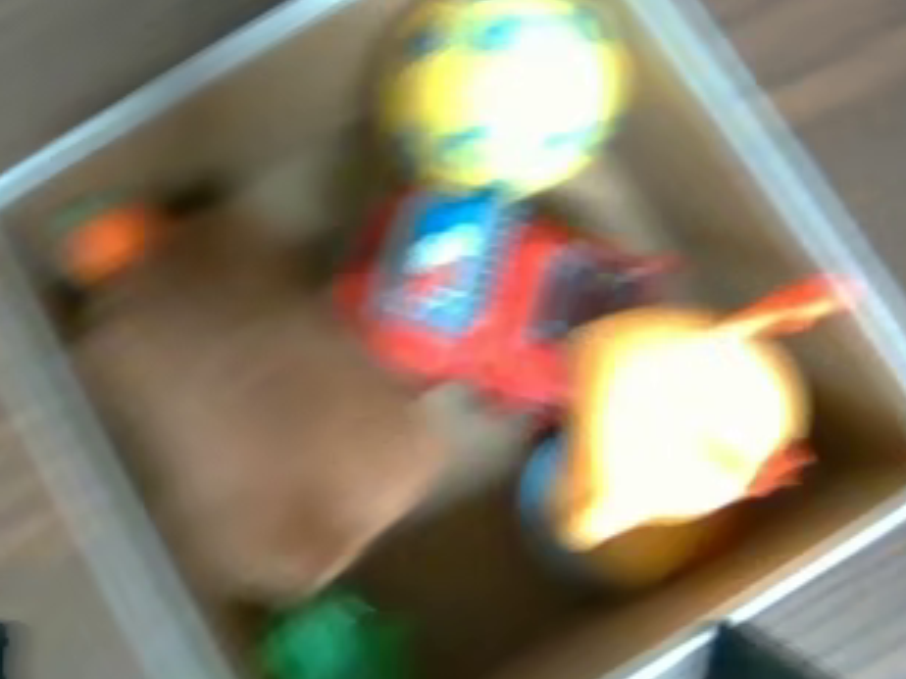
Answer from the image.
The real width of the brown plush toy at (283,439) is roughly 6.6 centimetres.
At its longest, the brown plush toy at (283,439) measures roughly 11.9 centimetres.
The distance from the camera to the brown plush toy at (283,439) is 24.0 centimetres.
